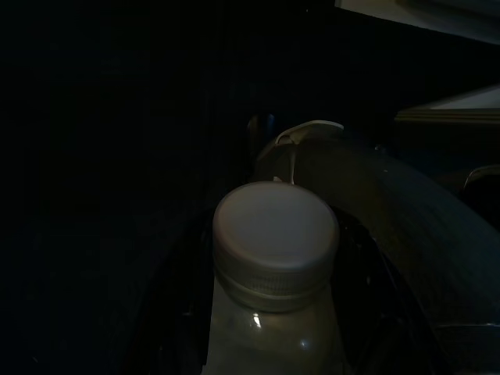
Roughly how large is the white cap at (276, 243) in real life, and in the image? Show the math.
Physical span: about 3.8 cm
Opposite edges: (276, 182), (276, 311)
Span in pixels = 311 - 182 = 129 px
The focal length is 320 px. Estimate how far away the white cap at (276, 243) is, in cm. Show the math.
Distance from the camera = focal length * physical span / span in pixels = 320 * 3.8 / 129 = 9.4 cm
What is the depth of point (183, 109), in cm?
51.5
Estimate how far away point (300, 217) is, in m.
0.091
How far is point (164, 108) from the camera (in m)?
0.510
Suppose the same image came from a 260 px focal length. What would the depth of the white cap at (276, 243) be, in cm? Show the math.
Distance from the camera = focal length * physical span / span in pixels = 260 * 3.8 / 129 = 7.7 cm
